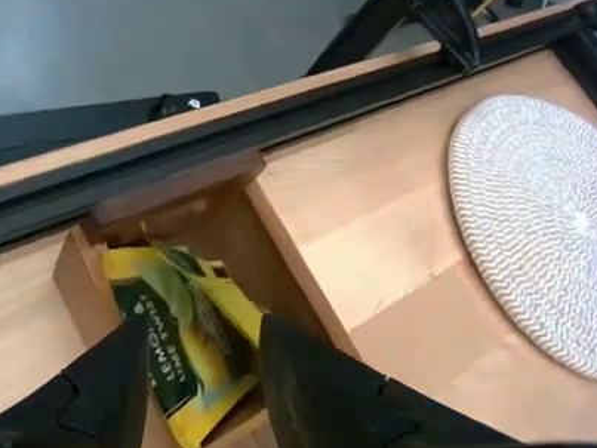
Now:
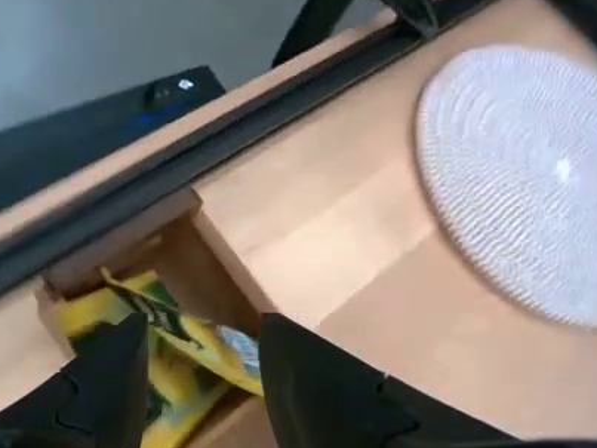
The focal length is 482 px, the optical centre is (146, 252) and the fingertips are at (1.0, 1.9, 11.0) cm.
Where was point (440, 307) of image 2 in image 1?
[465, 337]
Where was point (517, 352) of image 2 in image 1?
[537, 394]
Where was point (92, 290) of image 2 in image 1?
[132, 244]
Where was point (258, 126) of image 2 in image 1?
[300, 123]
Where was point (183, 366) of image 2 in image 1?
[216, 348]
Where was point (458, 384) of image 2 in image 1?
[474, 412]
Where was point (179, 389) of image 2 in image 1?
[213, 371]
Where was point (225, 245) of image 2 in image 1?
[279, 222]
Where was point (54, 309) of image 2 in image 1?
[95, 253]
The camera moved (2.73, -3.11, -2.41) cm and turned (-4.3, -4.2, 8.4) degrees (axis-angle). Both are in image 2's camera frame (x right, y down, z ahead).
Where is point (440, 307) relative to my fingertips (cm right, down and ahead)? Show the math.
In image 1: (465, 337)
Lens distortion: small
With the camera's turn undone = (465, 337) rotated by (4.3, 4.2, -8.4) degrees = (523, 252)
Disparity in x = 523 − 440 = 83 px
Pixels from centre = 523 − 146 = 377 px
Depth = (focal length × move right − pixels from centre × move ahead) ÷ disparity = (482 × 2.73 − 377 × (-2.41)) ÷ 83 = (1315.86 − (-908.57)) ÷ 83 = 2224.43 ÷ 83 = 26.8 cm
Right of the camera ≈ 16.5 cm
Down from the camera ≈ 3.1 cm
From the fingertips = (right, down, depth) − fingertips = (16.5, 3.1, 26.8) − (1.0, 1.9, 11.0) = (15.5, 1.2, 15.8) cm
Would closing now pinch that exact spot? no
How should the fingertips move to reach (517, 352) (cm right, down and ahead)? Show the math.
In image 1: (537, 394)
Lens distortion: small
With the camera's turn undone = (537, 394) rotated by (4.3, 4.2, -8.4) degrees = (608, 300)
Disparity in x = 608 − 517 = 91 px
Pixels from centre = 608 − 146 = 462 px
Depth = (focal length × move right − pixels from centre × move ahead) ÷ disparity = (482 × 2.73 − 462 × (-2.41)) ÷ 91 = (1315.86 − (-1113.42)) ÷ 91 = 2429.28 ÷ 91 = 26.7 cm
Right of the camera ≈ 20.8 cm
Down from the camera ≈ 5.6 cm
From the fingertips = (right, down, depth) − fingertips = (20.8, 5.6, 26.7) − (1.0, 1.9, 11.0) = (19.8, 3.7, 15.7) cm
Would closing now pinch that exact spot? no
